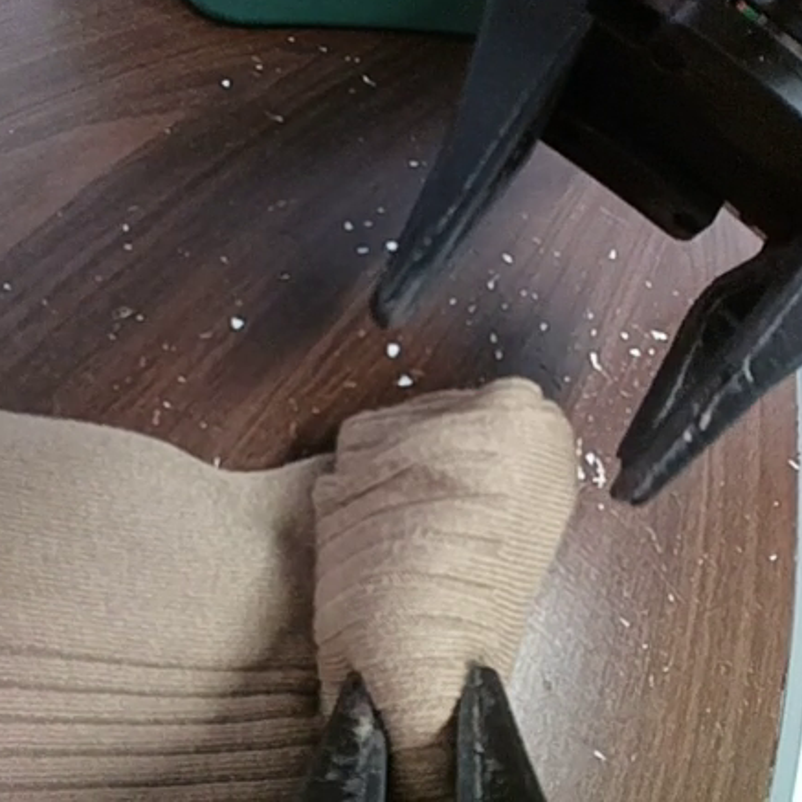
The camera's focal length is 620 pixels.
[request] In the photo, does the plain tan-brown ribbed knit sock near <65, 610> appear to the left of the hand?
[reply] yes
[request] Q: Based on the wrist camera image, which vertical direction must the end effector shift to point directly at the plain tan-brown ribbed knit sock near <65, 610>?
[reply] up
